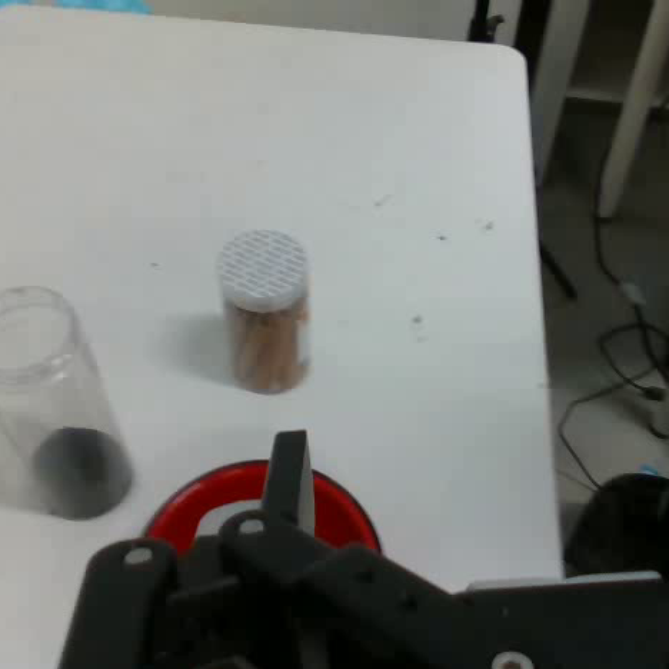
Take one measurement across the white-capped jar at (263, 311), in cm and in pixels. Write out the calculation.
Physical span ≈ 5.9 cm
Edges: (225, 311), (308, 311)
Span in pixels = 308 - 225 = 83 px
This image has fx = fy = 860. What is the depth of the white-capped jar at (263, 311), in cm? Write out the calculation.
Depth = focal length · physical span / span in pixels = 860 · 5.9 / 83 = 61.1 cm
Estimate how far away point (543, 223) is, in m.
1.569
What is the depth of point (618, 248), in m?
1.527
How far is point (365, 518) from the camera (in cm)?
55.1
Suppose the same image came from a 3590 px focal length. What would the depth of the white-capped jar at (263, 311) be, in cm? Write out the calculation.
Depth = focal length · physical span / span in pixels = 3590 · 5.9 / 83 = 255.2 cm
